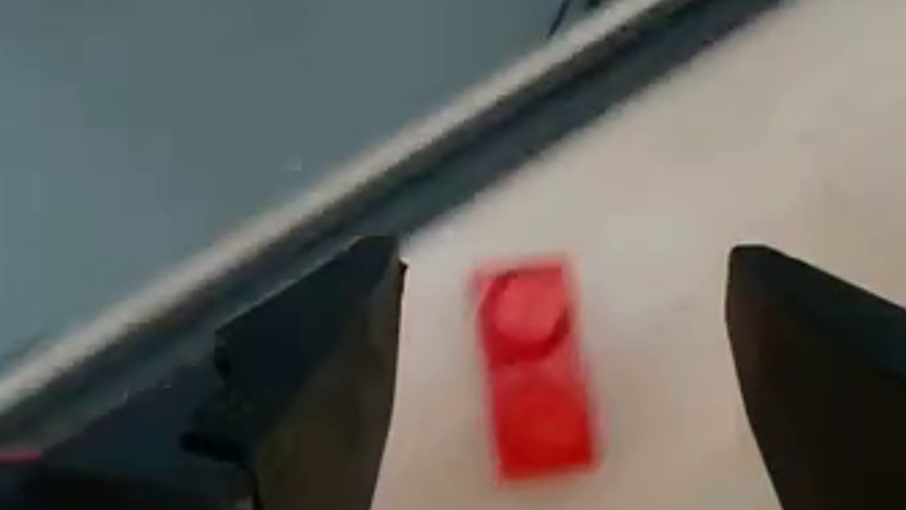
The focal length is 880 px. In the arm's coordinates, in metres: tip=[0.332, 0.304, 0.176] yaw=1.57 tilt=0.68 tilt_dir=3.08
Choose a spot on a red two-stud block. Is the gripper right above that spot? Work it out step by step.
Red two-stud block: pixel (538, 383)
Spot straight below the gripper: (493, 386)
Gap right in the image ≈ 0.013 m
Gap up in the image ≈ 0.001 m
Image right, in the arm's axes = (cos(yaw), sin(yaw)) = (cos(1.57), sin(1.57)) = (0.001, 1.000)
Image up, in the arm's axes = (-sin(yaw), cos(yaw)) = (-1.000, 0.001)
Move = gap right × image right + gap up × image up = 0.013 × (0.001, 1.000) + 0.001 × (-1.000, 0.001) = (-0.001, 0.013) m
Target = tip + move = (0.332, 0.304) + (-0.001, 0.013) = (0.331, 0.317) m
Length of the move = √((-0.001)² + 0.013²) = 0.013 m
Lined up (within 0.02 m)? 0.013 < 0.02, so yes
